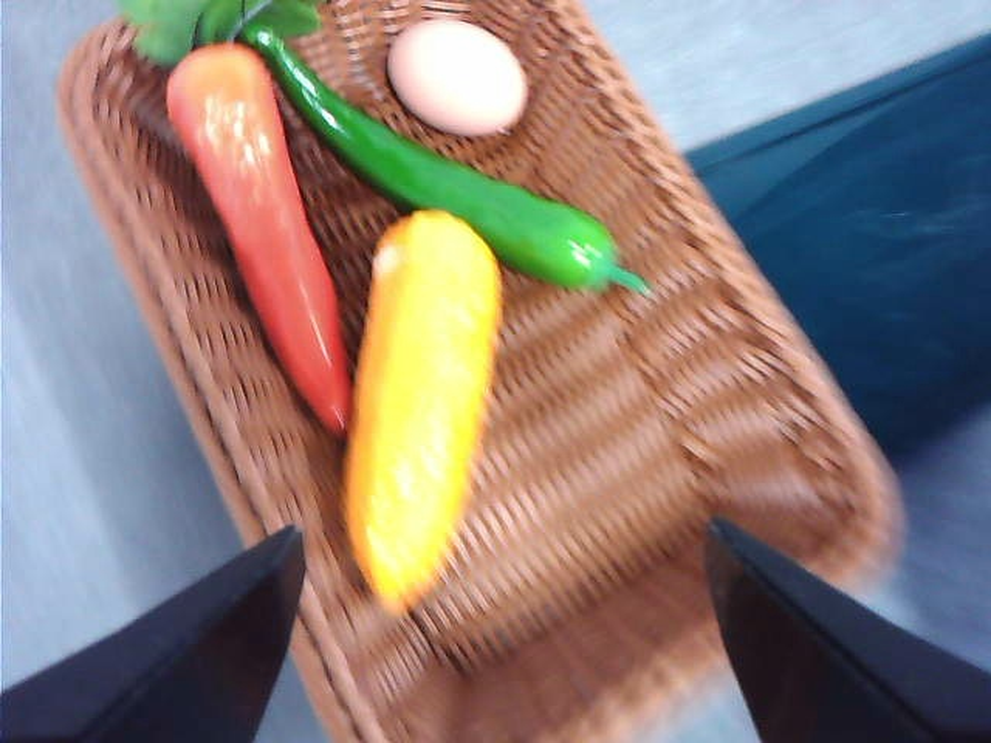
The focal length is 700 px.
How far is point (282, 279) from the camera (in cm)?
26.2
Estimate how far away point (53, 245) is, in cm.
30.4
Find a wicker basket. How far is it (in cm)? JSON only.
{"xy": [644, 417], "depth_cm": 29.5}
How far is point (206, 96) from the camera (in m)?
0.249
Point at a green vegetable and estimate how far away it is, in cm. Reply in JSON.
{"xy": [545, 239], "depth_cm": 27.6}
